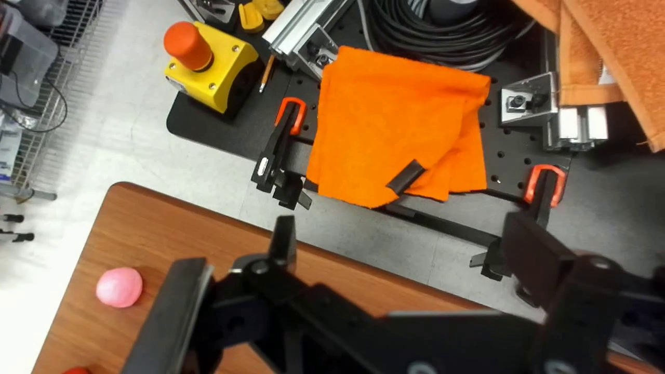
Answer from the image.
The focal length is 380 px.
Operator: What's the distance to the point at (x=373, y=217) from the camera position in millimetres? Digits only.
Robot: 1191
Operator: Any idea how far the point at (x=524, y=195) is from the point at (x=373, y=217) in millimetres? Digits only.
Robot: 831
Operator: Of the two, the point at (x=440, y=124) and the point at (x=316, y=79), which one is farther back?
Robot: point at (x=316, y=79)
